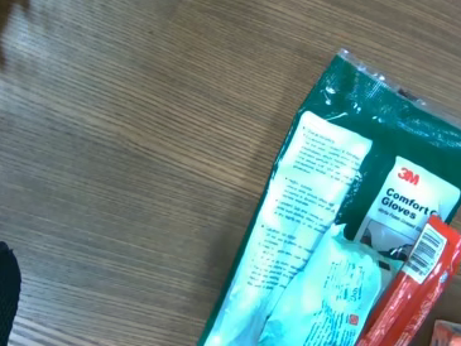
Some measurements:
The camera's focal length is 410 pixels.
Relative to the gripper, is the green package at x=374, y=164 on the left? no
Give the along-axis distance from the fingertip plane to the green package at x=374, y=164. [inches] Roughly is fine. 6 inches
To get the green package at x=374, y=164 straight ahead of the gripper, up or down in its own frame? down
